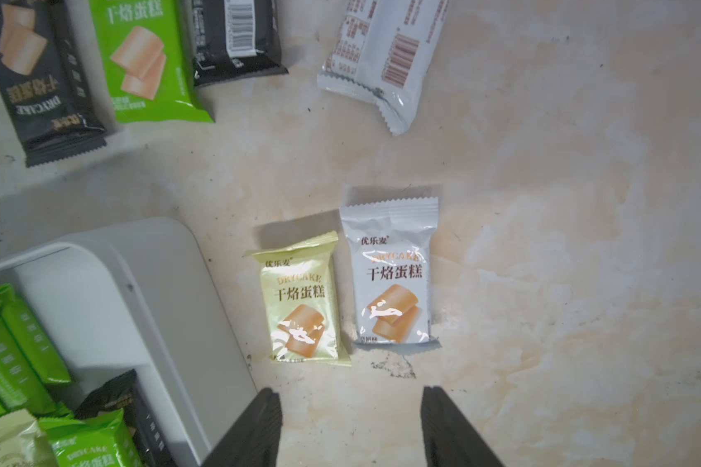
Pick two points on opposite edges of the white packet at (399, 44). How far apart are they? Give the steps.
Physical span ≈ 4.7 cm
Opposite edges: (341, 26), (432, 55)
Span in the image = √((432 − 341)² + (55 − 26)²) = 96 px
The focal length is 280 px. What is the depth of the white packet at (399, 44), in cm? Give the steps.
Distance = focal length × physical span ÷ span in the image = 280 × 4.7 ÷ 96 = 13.7 cm
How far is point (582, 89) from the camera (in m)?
0.14
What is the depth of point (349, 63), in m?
0.14
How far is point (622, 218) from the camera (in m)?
0.16
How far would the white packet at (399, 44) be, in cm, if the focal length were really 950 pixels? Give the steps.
Distance = focal length × physical span ÷ span in the image = 950 × 4.7 ÷ 96 = 46.5 cm
